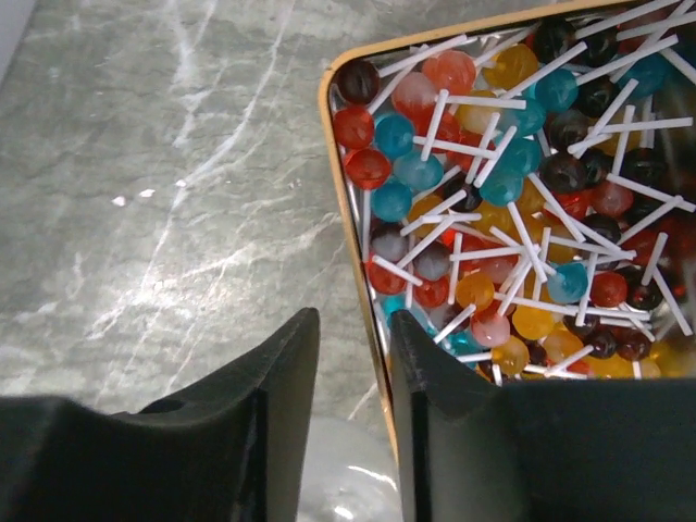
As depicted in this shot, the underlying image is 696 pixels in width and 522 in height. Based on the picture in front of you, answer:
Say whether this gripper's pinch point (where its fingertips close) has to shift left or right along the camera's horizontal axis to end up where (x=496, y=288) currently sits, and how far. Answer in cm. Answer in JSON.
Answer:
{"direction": "right", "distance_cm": 5.2}

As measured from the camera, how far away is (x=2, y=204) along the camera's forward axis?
0.178 metres

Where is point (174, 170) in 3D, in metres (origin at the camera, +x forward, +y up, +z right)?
(0.174, 0.033, -0.063)

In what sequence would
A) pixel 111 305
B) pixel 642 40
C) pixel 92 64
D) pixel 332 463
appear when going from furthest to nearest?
1. pixel 332 463
2. pixel 111 305
3. pixel 92 64
4. pixel 642 40

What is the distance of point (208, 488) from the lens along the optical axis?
0.184ft

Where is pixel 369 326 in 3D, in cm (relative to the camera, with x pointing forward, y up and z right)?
(17.0, -2.4, 0.8)

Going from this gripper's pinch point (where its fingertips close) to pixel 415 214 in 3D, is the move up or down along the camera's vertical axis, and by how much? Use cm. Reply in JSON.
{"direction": "up", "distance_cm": 3.4}

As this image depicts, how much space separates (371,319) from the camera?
171 millimetres

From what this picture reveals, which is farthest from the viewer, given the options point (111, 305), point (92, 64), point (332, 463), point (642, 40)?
point (332, 463)

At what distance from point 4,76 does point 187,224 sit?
0.075m

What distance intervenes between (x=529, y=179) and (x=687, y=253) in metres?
0.065

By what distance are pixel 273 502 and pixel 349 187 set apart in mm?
105

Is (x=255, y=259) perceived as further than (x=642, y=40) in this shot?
Yes

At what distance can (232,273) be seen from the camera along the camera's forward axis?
18.8cm

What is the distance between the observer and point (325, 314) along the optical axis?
0.194m

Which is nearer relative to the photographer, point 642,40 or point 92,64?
point 642,40

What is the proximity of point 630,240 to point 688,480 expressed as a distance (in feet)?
0.526

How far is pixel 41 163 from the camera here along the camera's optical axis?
17.3 cm

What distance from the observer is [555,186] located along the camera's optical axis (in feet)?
0.516

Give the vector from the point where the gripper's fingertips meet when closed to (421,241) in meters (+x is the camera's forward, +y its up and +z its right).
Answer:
(0.014, 0.025, 0.024)

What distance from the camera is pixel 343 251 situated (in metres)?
0.185

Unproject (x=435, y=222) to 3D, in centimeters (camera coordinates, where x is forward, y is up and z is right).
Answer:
(16.1, 1.3, 3.0)

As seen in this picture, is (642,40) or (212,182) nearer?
(642,40)

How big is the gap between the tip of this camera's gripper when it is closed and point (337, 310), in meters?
0.045

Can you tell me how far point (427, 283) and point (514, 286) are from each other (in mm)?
31

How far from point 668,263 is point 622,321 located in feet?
0.090

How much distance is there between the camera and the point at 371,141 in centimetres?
15.8
